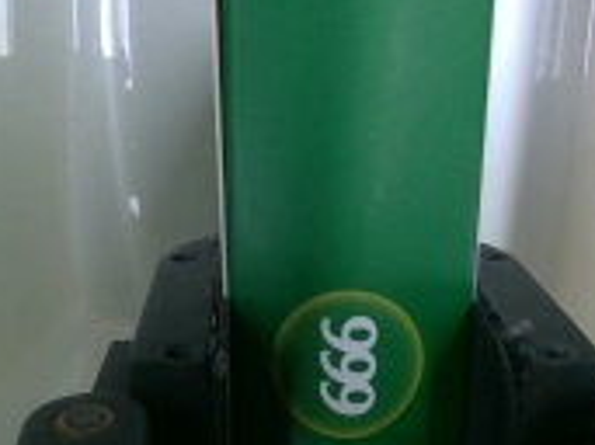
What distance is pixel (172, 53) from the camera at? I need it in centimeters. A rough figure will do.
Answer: 22
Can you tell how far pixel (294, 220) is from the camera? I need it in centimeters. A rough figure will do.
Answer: 8
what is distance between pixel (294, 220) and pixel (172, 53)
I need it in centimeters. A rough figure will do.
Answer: 15
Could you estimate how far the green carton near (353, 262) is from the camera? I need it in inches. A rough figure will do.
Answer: 3
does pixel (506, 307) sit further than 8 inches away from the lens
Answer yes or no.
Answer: no
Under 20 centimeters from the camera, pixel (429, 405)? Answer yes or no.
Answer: yes
